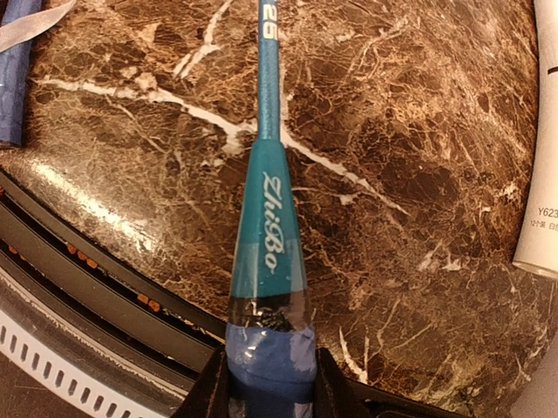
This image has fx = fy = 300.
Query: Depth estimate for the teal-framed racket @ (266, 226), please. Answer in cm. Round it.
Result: 8 cm
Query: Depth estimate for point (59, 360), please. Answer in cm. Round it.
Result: 15 cm
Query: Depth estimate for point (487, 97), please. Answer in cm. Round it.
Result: 19 cm
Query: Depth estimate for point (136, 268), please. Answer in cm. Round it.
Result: 16 cm
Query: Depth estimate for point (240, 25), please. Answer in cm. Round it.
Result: 16 cm
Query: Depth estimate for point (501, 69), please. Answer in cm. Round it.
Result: 19 cm
